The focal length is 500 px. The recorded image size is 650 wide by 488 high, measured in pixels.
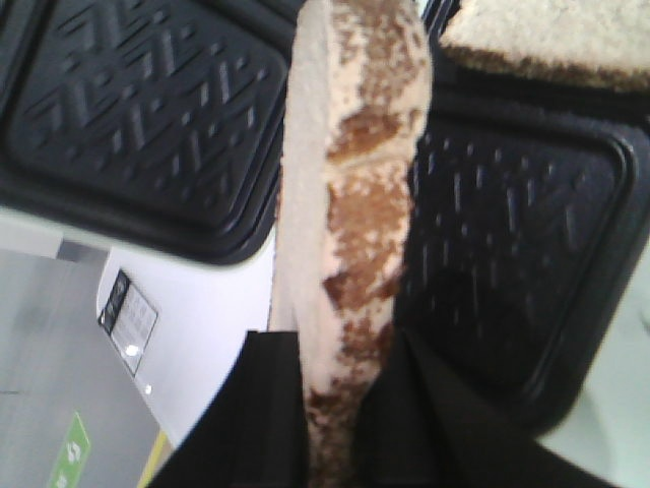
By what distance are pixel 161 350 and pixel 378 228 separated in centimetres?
43.2

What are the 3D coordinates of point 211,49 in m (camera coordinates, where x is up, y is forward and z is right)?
(0.084, 0.232, -0.051)

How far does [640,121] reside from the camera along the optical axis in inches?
6.79

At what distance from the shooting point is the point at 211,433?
0.09 metres

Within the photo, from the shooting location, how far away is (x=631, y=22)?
6.80 inches

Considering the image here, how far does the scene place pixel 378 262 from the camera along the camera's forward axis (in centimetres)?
9.1

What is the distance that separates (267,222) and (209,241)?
0.03m

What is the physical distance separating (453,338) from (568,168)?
7.9cm

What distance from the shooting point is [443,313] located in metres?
0.21

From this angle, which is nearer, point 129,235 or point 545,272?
point 545,272

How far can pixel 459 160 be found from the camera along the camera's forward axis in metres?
0.22

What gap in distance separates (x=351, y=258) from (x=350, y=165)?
0.055 feet

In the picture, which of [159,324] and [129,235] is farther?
[159,324]

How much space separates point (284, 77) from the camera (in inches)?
9.98

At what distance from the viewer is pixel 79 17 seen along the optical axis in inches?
7.99

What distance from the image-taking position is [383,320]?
3.74 inches

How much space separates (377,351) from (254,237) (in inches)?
6.95

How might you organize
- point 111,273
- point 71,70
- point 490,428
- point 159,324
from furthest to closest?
point 111,273 > point 159,324 > point 71,70 > point 490,428

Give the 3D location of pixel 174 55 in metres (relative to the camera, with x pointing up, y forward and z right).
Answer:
(0.079, 0.224, -0.066)

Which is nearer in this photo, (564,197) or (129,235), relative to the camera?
(564,197)

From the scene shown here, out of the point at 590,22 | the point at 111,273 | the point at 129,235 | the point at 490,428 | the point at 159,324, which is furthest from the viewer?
the point at 111,273

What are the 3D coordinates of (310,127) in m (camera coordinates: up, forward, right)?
(0.023, 0.108, -0.003)

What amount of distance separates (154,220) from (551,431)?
7.30 inches
